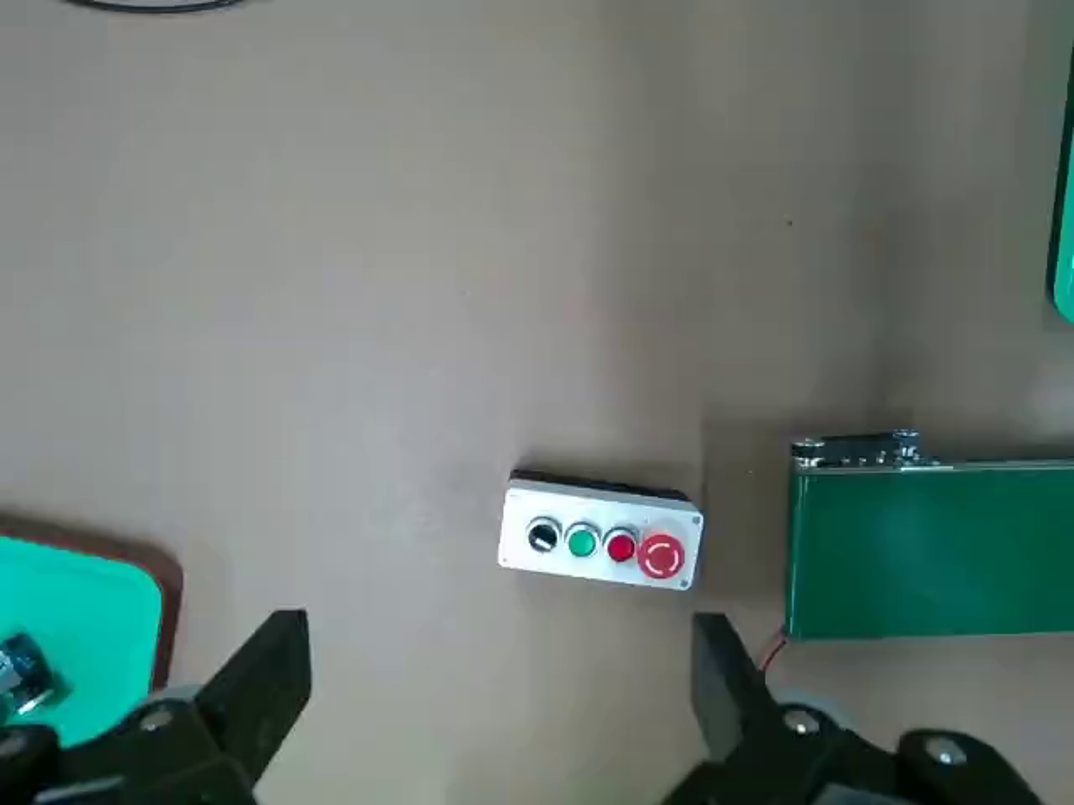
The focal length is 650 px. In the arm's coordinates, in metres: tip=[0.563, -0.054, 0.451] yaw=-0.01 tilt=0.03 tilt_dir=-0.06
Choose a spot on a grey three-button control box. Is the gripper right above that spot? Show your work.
Grey three-button control box: at (598, 535)
Spot straight below the gripper: (524, 403)
Gap right in the image ≈ 0.062 m
Gap up in the image ≈ -0.105 m
Image right, in the arm's axes = (cos(yaw), sin(yaw)) = (cos(-0.01), sin(-0.01)) = (1.000, -0.010)
Image up, in the arm's axes = (-sin(yaw), cos(yaw)) = (0.010, 1.000)
Move = gap right × image right + gap up × image up = 0.062 × (1.000, -0.010) + (-0.105) × (0.010, 1.000) = (0.061, -0.106) m
Target = tip + move = (0.563, -0.054) + (0.061, -0.106) = (0.624, -0.160) m
Length of the move = √(0.061² + (-0.106)²) = 0.122 m
Lined up (within 0.02 m)? 0.122 ≥ 0.02, so no
